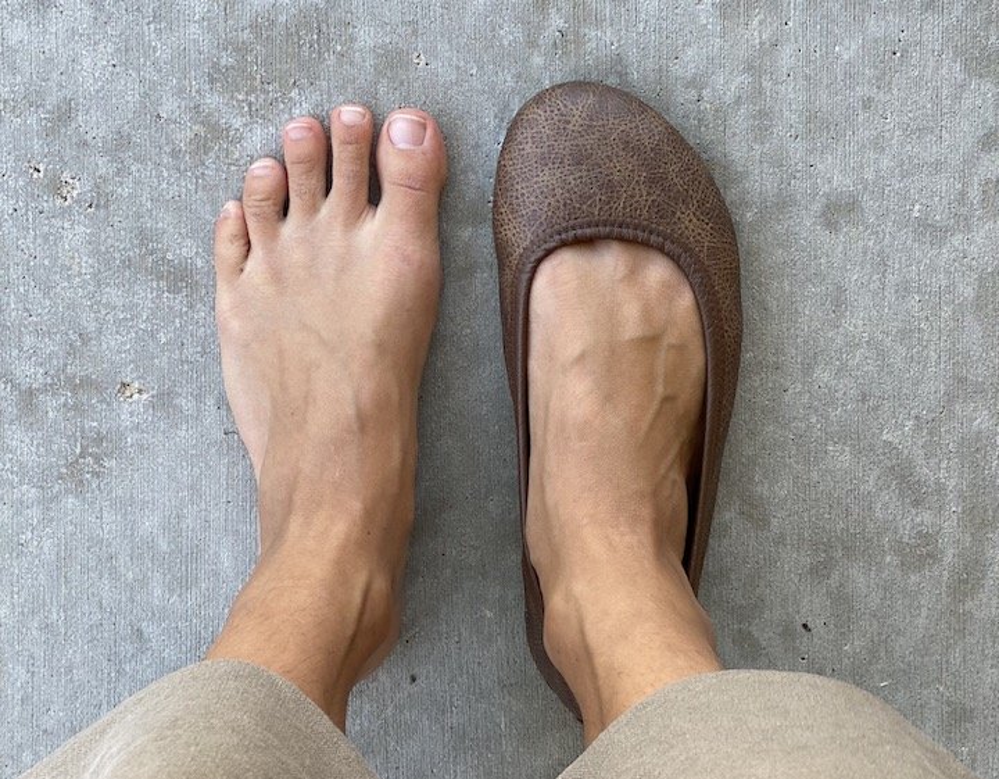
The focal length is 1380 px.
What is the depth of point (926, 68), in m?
0.560
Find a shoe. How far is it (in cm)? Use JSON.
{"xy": [615, 199], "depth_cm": 55.3}
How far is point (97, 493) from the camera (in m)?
0.579
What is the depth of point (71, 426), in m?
0.577
